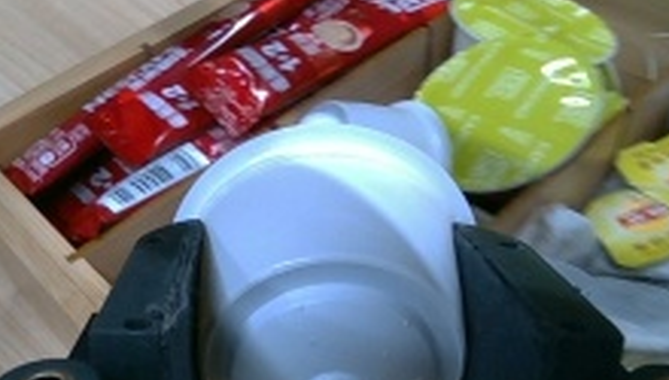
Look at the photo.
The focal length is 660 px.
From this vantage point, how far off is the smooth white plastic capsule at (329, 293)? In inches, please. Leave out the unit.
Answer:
3.3
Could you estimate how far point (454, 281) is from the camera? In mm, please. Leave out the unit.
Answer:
93
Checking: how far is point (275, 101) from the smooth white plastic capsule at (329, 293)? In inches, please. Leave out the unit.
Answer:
4.9
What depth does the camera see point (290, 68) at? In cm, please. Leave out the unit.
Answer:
20.5
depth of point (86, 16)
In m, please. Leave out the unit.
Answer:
0.399
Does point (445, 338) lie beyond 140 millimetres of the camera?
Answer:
no
